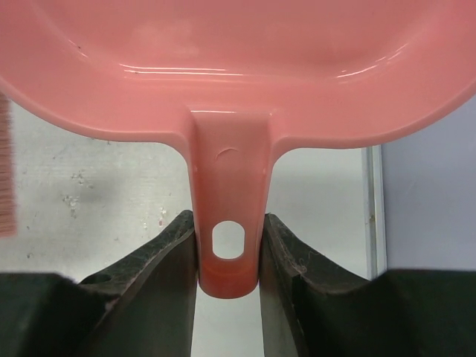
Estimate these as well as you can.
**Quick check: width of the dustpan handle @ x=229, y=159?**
24 mm

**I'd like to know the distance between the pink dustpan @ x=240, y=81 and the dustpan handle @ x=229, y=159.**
28 mm

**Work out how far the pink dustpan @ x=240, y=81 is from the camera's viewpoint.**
107 mm

